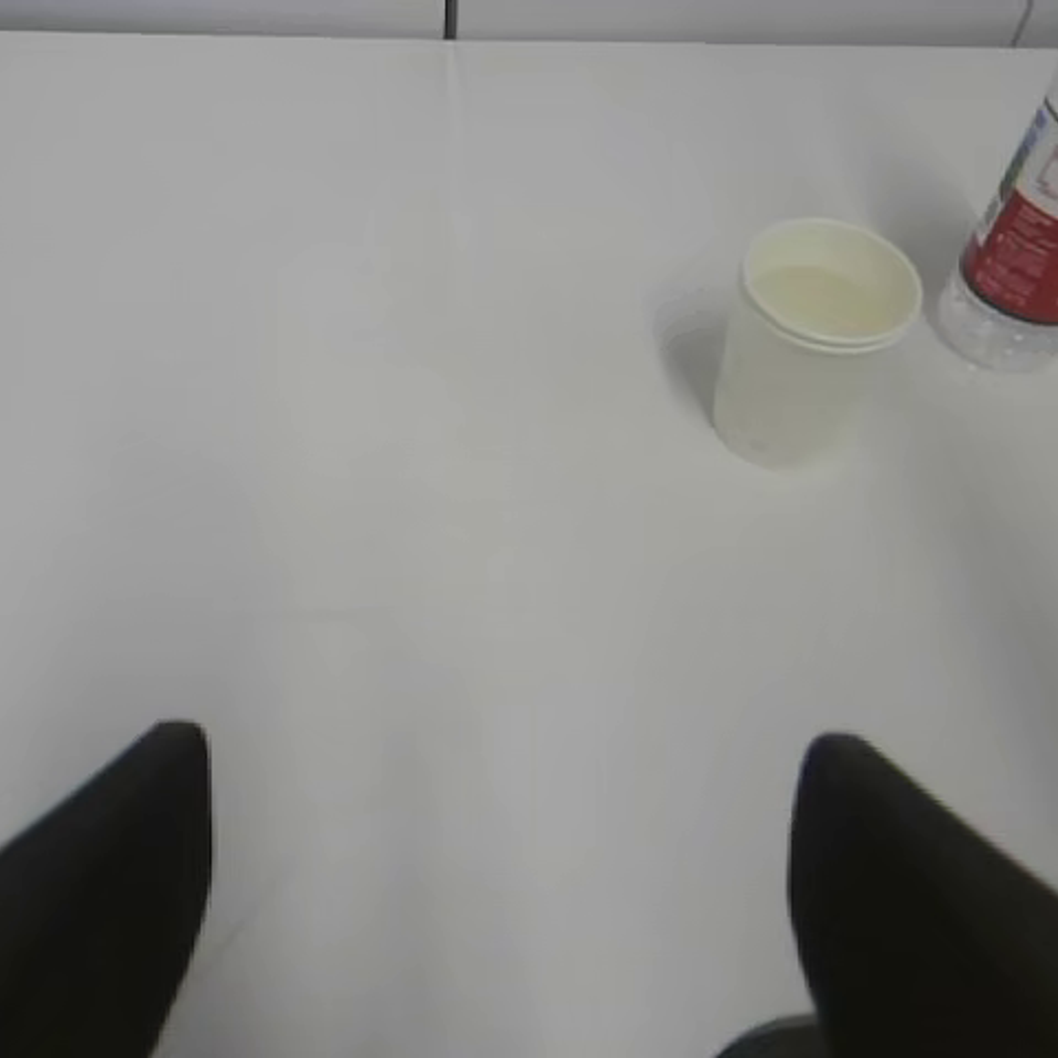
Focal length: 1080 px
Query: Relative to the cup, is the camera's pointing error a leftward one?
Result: Yes.
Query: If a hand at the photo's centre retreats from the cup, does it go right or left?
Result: Left.
